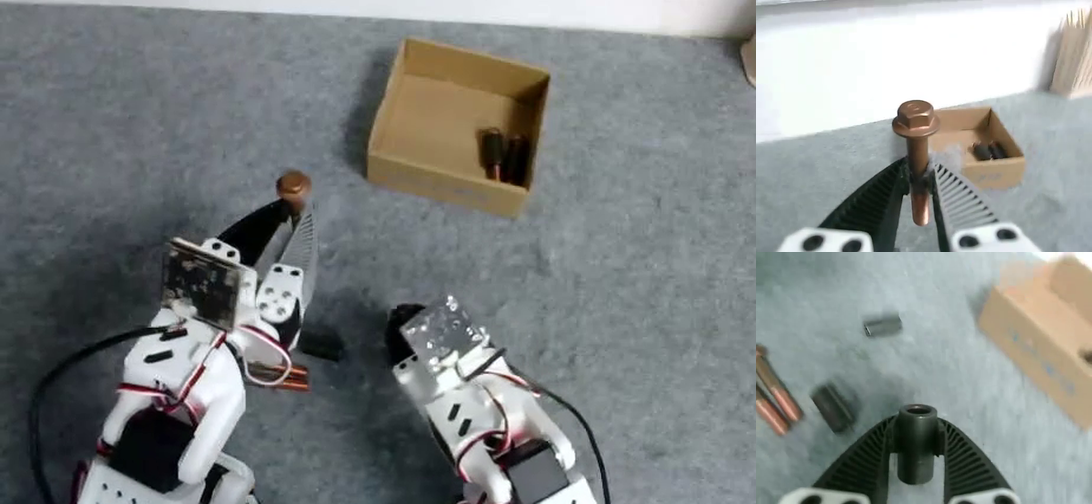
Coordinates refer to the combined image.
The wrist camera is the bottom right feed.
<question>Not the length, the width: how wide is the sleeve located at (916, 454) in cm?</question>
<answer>2</answer>
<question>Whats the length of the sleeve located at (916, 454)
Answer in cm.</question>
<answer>4</answer>
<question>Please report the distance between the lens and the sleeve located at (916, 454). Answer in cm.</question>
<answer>11</answer>
